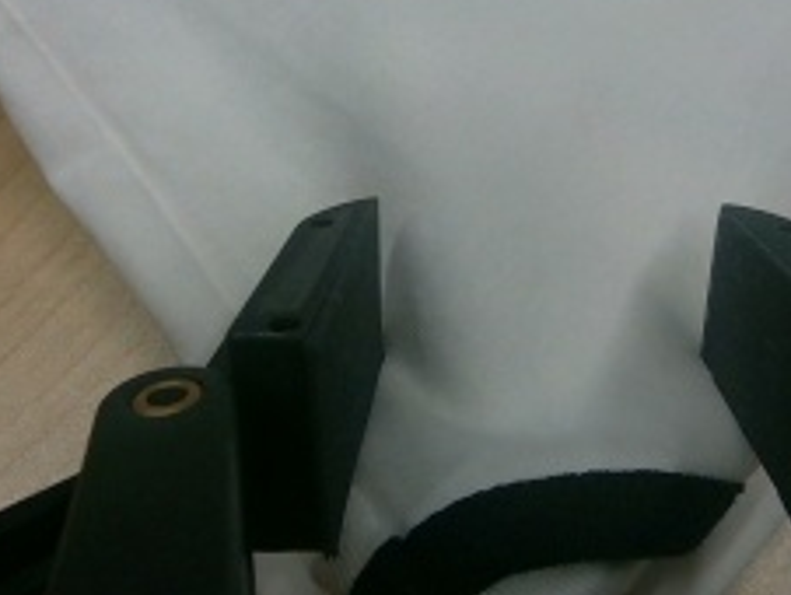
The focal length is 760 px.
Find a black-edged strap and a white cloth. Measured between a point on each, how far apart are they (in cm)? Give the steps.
Black-edged strap: pixel (610, 516), depth ≈ 8.3 cm
White cloth: pixel (568, 12), depth ≈ 13.0 cm
Difference across the image ≈ 6.7 cm
Depth difference = 13.0 - 8.3 = 4.7 cm
Distance = √(difference across the image² + depth difference²) = √(6.7² + 4.7²) = 8.2 cm
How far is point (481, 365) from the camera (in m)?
0.093
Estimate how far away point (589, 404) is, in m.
0.090
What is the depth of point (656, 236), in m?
0.103
